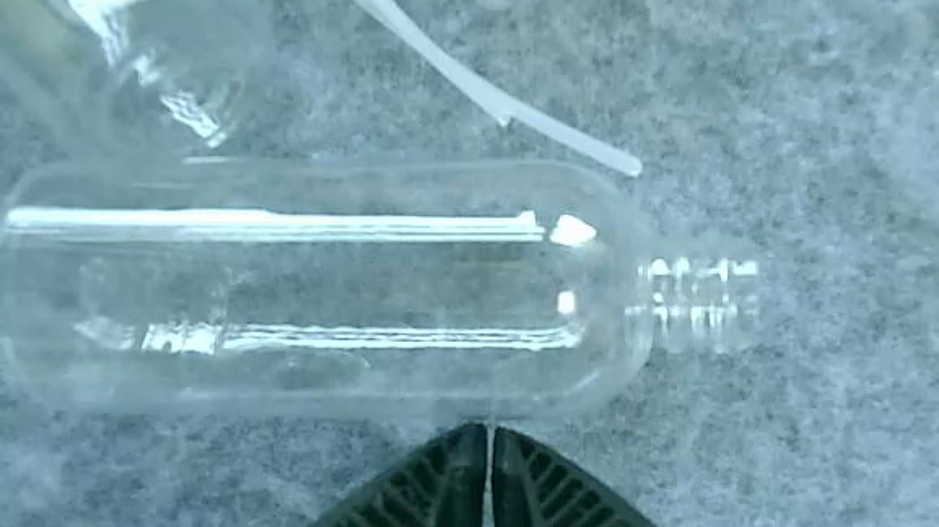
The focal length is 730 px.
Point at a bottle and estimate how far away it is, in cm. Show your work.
Location: (197, 285)
Endpoints: (377, 415), (378, 166)
Size in the image = sqrt((378 - 377)^2 + (415 - 166)^2) = 249 px
Real size ≈ 4.8 cm
Depth = focal length * real size / size in the image = 730 * 4.8 / 249 = 14.1 cm
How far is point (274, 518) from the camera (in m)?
0.13
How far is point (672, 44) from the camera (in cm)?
14.4
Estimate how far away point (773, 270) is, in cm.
13.7
